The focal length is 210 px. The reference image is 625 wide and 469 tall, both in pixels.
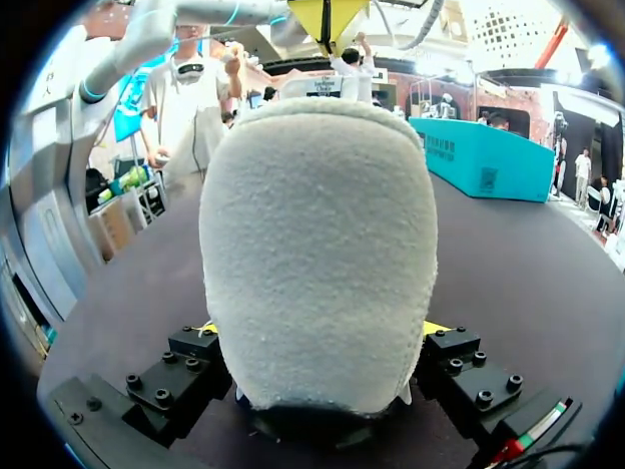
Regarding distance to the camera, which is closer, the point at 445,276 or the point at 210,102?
the point at 445,276

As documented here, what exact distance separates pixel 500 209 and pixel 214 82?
1.186 metres

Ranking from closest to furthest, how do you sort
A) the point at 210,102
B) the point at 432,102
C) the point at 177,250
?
1. the point at 177,250
2. the point at 210,102
3. the point at 432,102

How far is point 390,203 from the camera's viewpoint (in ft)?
0.152

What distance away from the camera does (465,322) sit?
113 mm

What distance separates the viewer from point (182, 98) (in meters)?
0.705

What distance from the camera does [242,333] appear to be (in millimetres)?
51

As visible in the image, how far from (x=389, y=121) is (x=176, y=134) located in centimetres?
105.7

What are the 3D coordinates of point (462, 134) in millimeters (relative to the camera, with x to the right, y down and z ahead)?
(281, -195, 295)

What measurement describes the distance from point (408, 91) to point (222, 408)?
6.572 metres

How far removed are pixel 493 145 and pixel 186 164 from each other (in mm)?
1087

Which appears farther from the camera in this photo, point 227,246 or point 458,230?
point 458,230

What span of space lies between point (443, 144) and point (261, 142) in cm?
48.0

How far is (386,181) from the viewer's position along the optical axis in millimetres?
46

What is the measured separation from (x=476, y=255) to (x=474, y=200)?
187mm

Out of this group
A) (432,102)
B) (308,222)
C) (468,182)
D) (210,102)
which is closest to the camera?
(308,222)

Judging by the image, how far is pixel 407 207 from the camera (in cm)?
4.7

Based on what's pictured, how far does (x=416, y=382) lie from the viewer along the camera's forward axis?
0.276 feet

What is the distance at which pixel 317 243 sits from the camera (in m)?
0.047

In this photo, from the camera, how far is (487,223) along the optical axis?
223 mm

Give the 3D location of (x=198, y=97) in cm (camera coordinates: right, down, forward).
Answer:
(-55.3, -65.5, 74.5)

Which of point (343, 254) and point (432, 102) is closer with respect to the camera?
point (343, 254)

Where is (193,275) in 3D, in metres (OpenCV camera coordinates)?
(-0.127, 0.042, 0.196)
